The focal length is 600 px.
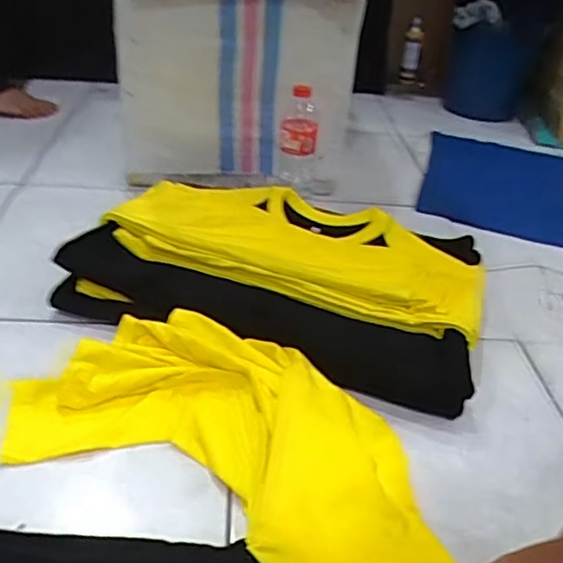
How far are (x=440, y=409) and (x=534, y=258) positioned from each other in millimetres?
412

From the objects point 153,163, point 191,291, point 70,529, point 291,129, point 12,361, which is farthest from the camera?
point 153,163

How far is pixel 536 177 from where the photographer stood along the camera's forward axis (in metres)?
1.301

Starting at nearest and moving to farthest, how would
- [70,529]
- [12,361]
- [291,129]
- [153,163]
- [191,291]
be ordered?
[70,529]
[12,361]
[191,291]
[291,129]
[153,163]

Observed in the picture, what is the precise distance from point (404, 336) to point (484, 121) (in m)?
0.915

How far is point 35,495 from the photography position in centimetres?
56.5

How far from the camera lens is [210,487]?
1.950 feet

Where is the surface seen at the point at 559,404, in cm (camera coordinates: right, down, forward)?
(34.2, 15.0, 73.3)

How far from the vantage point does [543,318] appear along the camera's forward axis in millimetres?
856

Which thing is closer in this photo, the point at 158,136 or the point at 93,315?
the point at 93,315

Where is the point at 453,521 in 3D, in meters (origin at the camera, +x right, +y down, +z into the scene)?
(0.166, 0.231, 0.575)

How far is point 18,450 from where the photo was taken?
1.999 feet

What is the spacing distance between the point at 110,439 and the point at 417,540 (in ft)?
1.076

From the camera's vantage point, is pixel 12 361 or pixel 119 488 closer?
pixel 119 488

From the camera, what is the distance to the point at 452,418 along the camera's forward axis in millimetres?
683

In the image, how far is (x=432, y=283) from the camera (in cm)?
77.9

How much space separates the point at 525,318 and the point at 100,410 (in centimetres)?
58.3

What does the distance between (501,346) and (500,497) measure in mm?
246

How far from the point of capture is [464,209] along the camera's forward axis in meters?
1.258

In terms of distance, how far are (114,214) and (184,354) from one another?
250mm

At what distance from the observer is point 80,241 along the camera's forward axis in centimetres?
79.5

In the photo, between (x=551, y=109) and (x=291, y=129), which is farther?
(x=551, y=109)

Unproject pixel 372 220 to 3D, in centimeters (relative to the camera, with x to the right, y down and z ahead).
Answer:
(13.5, -9.1, 89.2)
